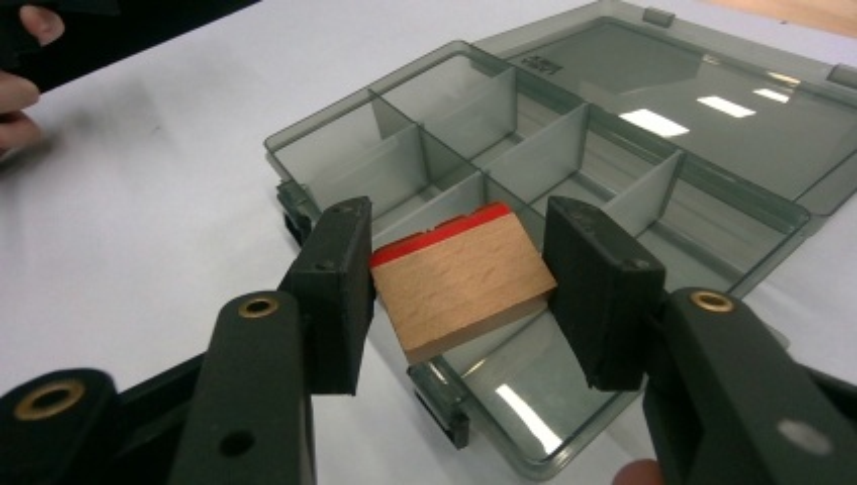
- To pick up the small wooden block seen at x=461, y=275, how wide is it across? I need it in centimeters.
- Probably around 3.3 cm.
